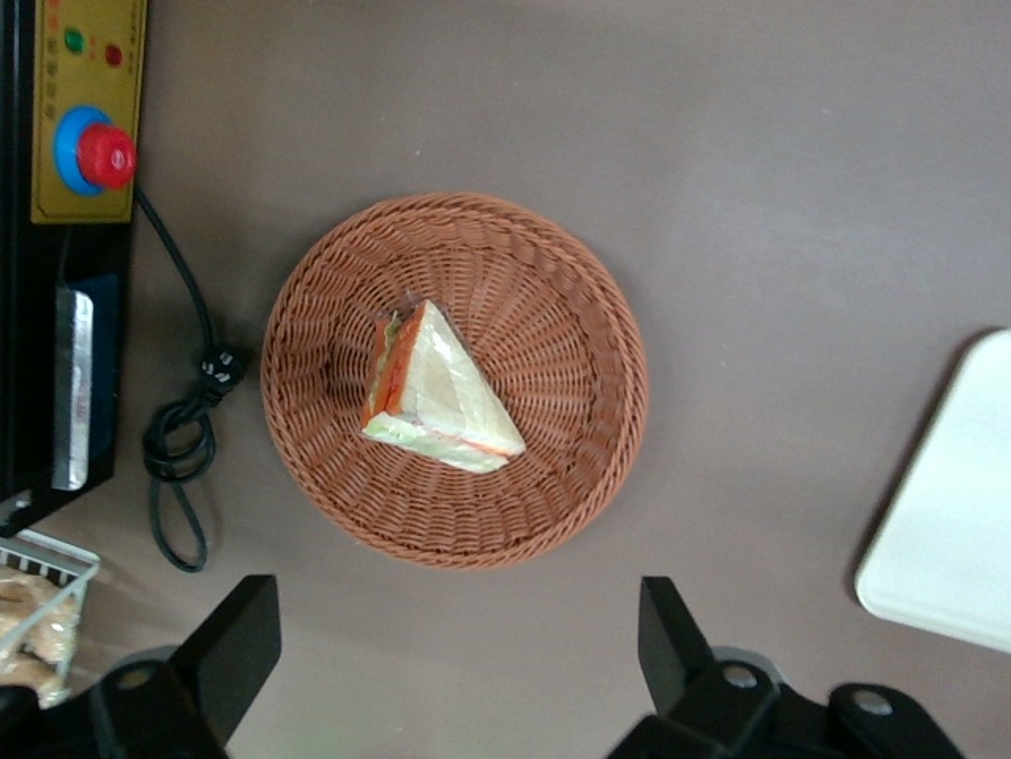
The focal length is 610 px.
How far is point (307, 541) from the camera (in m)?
0.568
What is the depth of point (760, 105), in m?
0.441
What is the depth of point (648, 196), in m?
0.464
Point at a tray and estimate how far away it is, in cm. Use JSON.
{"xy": [950, 546], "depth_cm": 52.3}
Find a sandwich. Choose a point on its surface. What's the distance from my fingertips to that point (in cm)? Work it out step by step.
Where the fingertips would meet: pixel (464, 584), depth ≈ 16.3 cm
Sandwich: pixel (433, 394), depth ≈ 41.0 cm
Forward = object depth - fingertip depth = 41.0 - 16.3 = 24.7 cm
Right of the fingertips ≈ -3.9 cm
Down from the fingertips ≈ -4.8 cm
Total distance = sqrt(forward^2 + right^2 + down^2) = sqrt(24.7^2 + (-3.9)^2 + (-4.8)^2) = 25.5 cm
